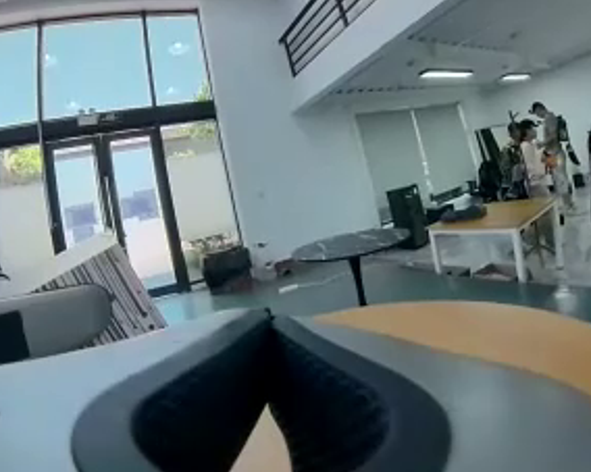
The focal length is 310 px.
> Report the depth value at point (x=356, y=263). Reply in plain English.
In camera coordinates, point (x=356, y=263) has a depth of 201 cm.
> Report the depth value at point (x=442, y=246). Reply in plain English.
In camera coordinates, point (x=442, y=246) has a depth of 427 cm.
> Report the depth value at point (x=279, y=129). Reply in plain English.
In camera coordinates, point (x=279, y=129) has a depth of 445 cm.
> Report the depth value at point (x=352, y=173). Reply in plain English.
In camera coordinates, point (x=352, y=173) has a depth of 497 cm.
